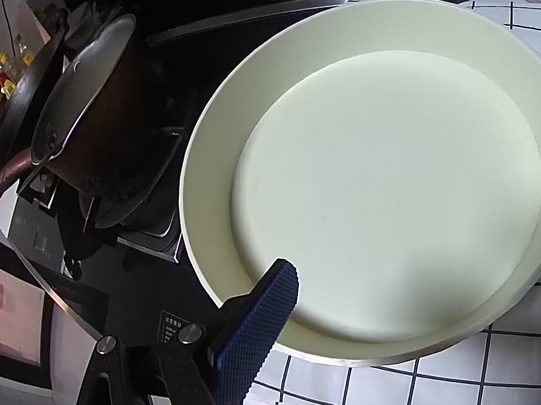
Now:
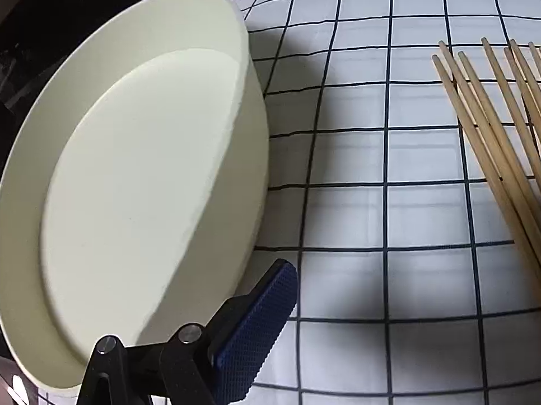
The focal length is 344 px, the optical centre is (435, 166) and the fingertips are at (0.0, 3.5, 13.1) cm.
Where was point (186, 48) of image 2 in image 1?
[424, 52]
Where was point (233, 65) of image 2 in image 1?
[485, 81]
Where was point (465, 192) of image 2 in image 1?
out of view
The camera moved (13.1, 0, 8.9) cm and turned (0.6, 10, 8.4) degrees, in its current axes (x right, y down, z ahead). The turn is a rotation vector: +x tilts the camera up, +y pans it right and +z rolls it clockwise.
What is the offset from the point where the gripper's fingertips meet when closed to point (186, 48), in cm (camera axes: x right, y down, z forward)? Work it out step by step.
Same point in image 1: (424, 52)
Lens distortion: too large to triangulate
Depth by eye ≈ 22.0 cm
Right of the camera ≈ -20.9 cm
Down from the camera ≈ -9.9 cm
Offset = (right, down, depth) − fingertips = (-20.9, -9.9, 22.0) − (0.0, 3.5, 13.1) = (-20.9, -13.4, 8.9) cm
Would the fingertips close on that exact spot? no
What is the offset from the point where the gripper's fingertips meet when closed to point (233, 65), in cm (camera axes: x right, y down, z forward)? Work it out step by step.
Same point in image 1: (485, 81)
Lens distortion: too large to triangulate
Depth by eye ≈ 21.1 cm
Right of the camera ≈ -14.7 cm
Down from the camera ≈ -7.4 cm
Offset = (right, down, depth) − fingertips = (-14.7, -7.4, 21.1) − (0.0, 3.5, 13.1) = (-14.7, -10.9, 8.0) cm
Would the fingertips close on that exact spot? no
